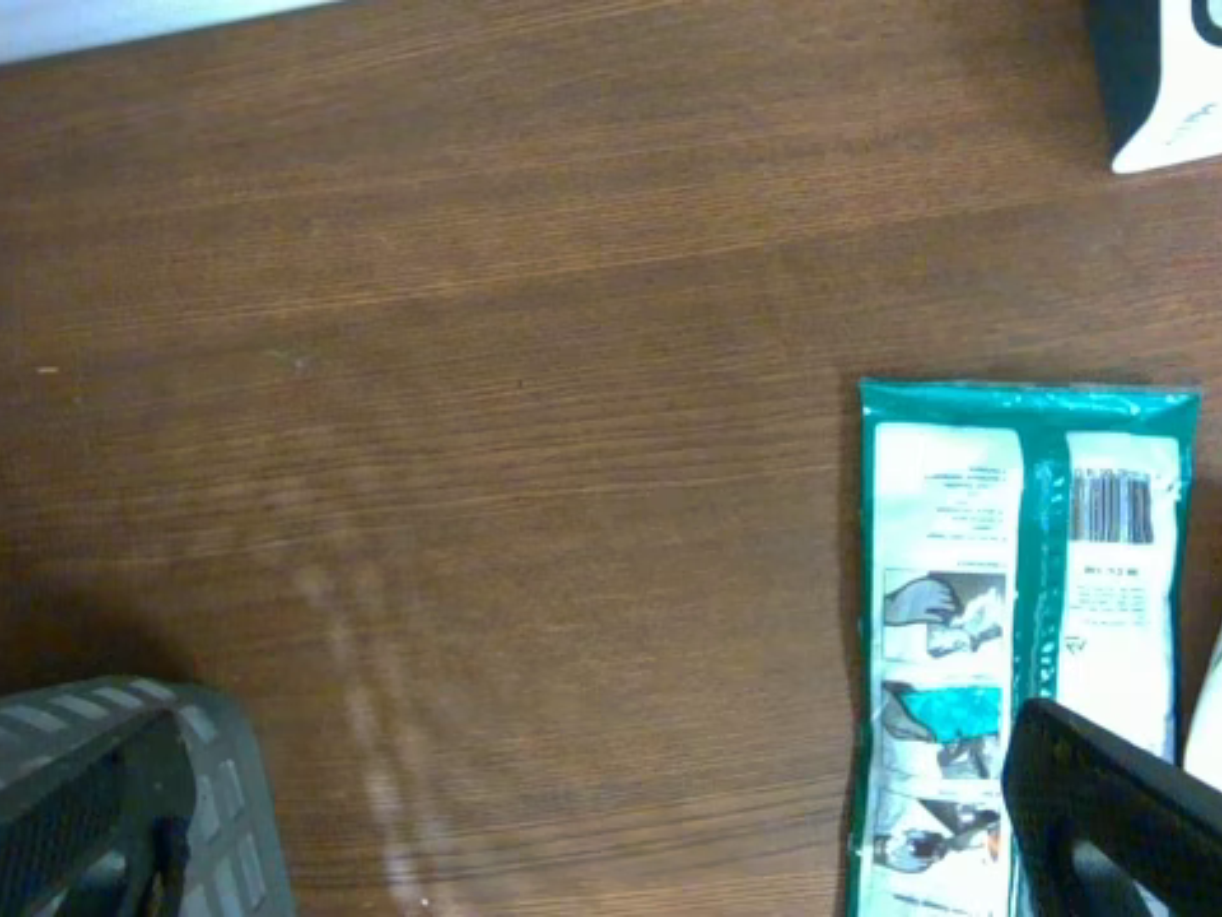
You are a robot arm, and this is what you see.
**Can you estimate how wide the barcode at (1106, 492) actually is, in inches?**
About 1.3 in.

